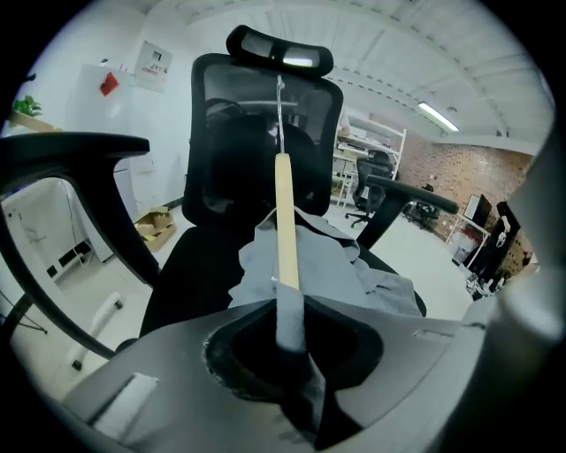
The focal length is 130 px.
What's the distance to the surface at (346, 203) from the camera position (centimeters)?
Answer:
266.6 centimeters
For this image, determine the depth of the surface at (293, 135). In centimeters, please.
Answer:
35.1 centimeters
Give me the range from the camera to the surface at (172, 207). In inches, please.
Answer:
61.7 inches
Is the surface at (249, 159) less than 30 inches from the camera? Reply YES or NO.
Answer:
YES
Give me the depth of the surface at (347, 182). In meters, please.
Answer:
2.419 meters
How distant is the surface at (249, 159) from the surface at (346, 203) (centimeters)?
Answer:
273.4 centimeters
